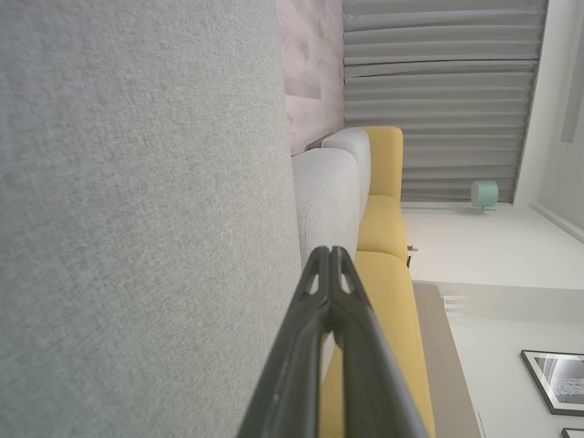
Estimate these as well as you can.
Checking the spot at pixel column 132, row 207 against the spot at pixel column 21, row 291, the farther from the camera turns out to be the spot at pixel column 132, row 207.
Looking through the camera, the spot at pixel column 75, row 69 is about 5.3 in away.
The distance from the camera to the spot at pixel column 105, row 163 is 6.0 in.
